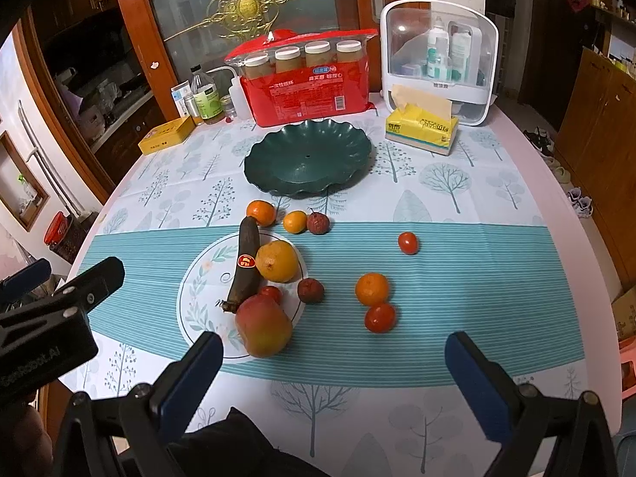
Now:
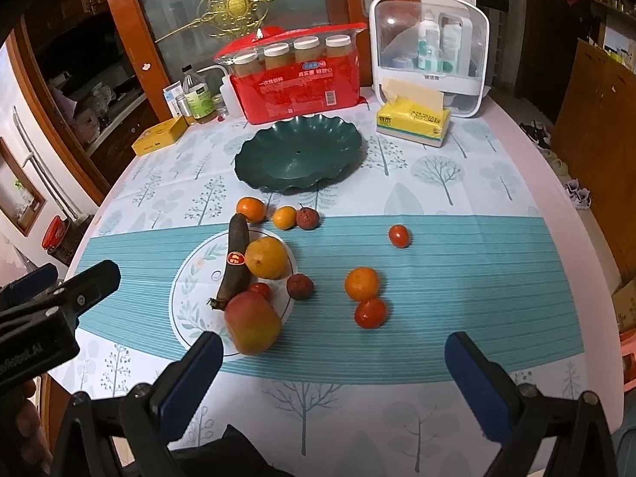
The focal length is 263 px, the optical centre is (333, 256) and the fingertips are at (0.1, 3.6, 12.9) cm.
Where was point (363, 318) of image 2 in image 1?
[373, 323]
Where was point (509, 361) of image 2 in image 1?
[512, 366]
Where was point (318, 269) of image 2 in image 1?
[328, 273]
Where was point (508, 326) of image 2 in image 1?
[511, 332]
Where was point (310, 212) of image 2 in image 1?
[321, 217]
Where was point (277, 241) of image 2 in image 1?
[288, 245]
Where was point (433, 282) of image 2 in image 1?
[440, 288]
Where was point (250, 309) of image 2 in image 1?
[262, 312]
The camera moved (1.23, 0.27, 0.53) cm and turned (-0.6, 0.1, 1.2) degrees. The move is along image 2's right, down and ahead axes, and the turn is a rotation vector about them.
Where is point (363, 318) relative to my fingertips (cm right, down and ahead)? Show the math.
Match in image 1: (373, 323)
Lens distortion: small
With the camera's turn undone = (373, 323) rotated by (0.6, -0.1, -1.2) degrees = (374, 319)
Shift in x = 374 - 363 = 11 px
Pixels from centre = 374 - 333 = 41 px
Depth = (focal length · move right - pixels from centre · move ahead) / shift = (263 · 1.23 - 41 · 0.53) / 11 = (323.49 - 21.73) / 11 = 301.76 / 11 = 27.4 cm
Right of the camera ≈ 3.2 cm
Down from the camera ≈ 6.7 cm
From the fingertips = (right, down, depth) - fingertips = (3.2, 6.7, 27.4) - (0.1, 3.6, 12.9) = (3.1, 3.1, 14.5) cm
Between the fingers? no
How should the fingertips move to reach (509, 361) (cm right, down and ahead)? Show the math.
Match in image 1: (512, 366)
Lens distortion: too large to triangulate
Depth by eye ≈ 23.8 cm
Right of the camera ≈ 20.4 cm
Down from the camera ≈ 12.3 cm
From the fingertips = (right, down, depth) - fingertips = (20.4, 12.3, 23.8) - (0.1, 3.6, 12.9) = (20.3, 8.7, 10.9) cm
Between the fingers? no
